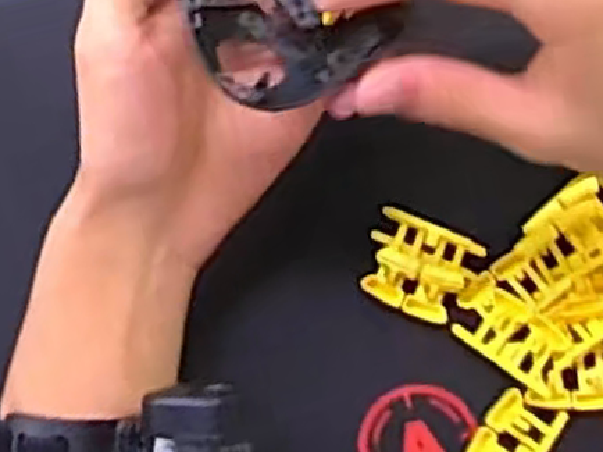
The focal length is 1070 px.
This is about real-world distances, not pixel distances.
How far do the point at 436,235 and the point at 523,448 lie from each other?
0.089 metres

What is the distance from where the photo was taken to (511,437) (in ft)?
1.408

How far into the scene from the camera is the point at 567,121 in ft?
1.101

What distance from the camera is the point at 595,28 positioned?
0.315 metres

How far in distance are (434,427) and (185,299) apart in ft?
0.378

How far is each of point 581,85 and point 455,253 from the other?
0.131 meters

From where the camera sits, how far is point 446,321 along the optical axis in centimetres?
43.6

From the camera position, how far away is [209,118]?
0.387 meters

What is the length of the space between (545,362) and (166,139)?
0.576ft

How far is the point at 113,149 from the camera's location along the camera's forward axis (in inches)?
14.38

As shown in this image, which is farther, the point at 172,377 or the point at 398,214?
the point at 398,214

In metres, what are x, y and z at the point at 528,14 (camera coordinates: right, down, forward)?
(0.069, -0.064, 0.319)

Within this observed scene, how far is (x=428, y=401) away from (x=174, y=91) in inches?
6.55

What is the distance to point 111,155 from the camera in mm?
365

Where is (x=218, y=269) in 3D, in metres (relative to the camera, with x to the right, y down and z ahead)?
(-0.036, 0.018, 0.469)

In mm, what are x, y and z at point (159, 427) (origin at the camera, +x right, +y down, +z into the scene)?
(-48, 67, 366)

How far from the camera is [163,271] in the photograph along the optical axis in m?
0.387

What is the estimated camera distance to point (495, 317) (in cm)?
43.2

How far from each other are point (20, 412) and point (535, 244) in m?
0.208
